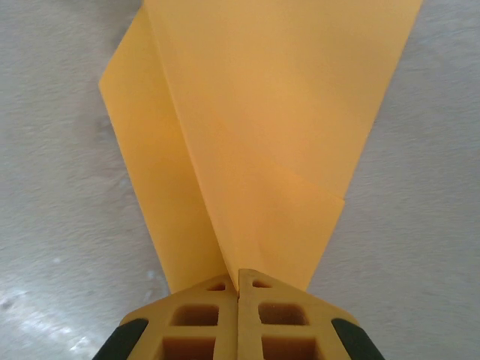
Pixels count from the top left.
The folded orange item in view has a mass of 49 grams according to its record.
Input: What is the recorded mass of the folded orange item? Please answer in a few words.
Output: 49 grams
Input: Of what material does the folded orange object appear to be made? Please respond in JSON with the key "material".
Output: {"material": "paper"}
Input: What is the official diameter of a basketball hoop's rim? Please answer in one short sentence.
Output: The rim of a regulation basketball hoop is 18 inches (about 46 centimetres) in diameter.
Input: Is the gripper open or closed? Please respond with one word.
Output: Closed
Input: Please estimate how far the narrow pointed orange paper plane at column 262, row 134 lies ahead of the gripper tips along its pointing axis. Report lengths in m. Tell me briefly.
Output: The narrow pointed orange paper plane at column 262, row 134: 0.04 metres.
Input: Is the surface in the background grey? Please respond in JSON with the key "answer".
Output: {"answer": "yes"}
